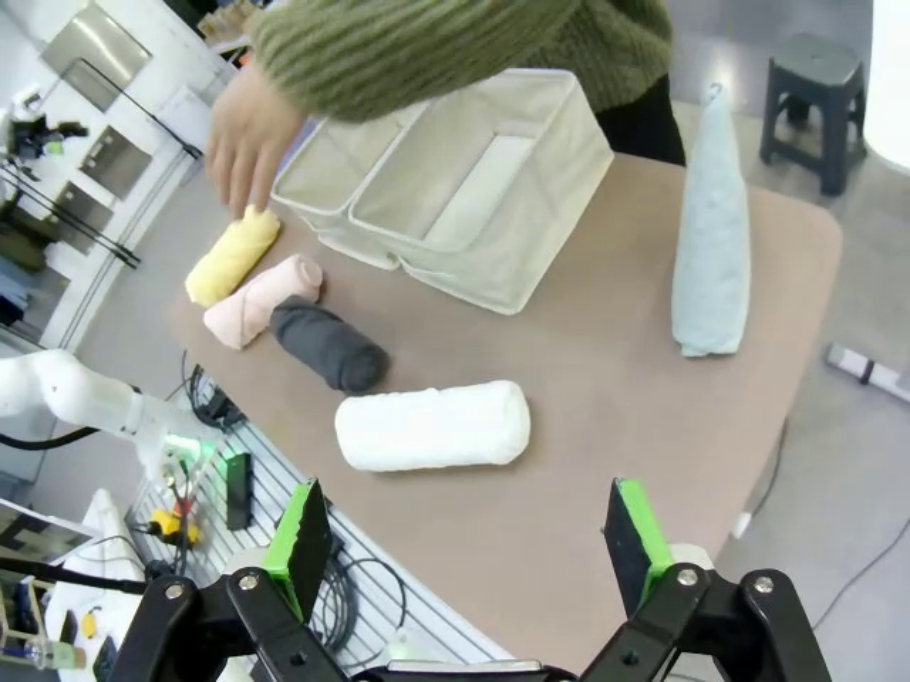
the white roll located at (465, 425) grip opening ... 3.2 inches
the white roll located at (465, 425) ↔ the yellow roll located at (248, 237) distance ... 24.9 inches
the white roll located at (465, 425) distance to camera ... 20.2 inches
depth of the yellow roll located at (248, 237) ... 35.5 inches
